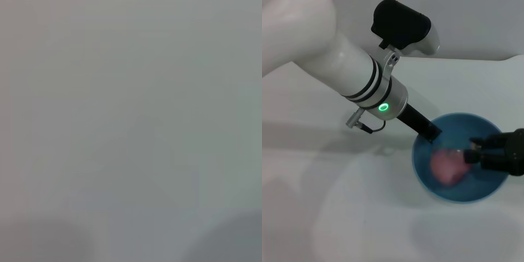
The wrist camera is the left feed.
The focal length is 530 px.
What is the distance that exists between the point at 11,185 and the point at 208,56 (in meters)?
0.159

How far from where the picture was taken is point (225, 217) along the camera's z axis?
30.2 cm

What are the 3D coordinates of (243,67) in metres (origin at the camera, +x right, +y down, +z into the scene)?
(0.078, -0.044, 0.365)

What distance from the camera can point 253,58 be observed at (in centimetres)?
37.0

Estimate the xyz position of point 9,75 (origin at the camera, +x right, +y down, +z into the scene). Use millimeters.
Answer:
(-75, -34, 340)

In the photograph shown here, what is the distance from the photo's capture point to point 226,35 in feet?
1.245

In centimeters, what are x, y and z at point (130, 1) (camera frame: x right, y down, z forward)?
(0.0, -9.3, 38.7)

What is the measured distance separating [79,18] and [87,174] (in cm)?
12.1

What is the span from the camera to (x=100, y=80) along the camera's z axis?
1.135 feet

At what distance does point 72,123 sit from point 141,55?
0.072 m

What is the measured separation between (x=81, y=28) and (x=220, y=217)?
0.527 ft

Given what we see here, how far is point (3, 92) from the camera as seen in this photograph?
0.333 m

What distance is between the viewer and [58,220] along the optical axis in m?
0.292

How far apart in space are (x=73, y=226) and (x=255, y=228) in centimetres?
10.3

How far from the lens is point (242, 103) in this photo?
0.348m

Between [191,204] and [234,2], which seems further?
[234,2]

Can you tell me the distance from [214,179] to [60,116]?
3.96 inches

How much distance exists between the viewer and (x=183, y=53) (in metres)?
0.366

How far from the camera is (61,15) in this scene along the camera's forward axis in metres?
0.372
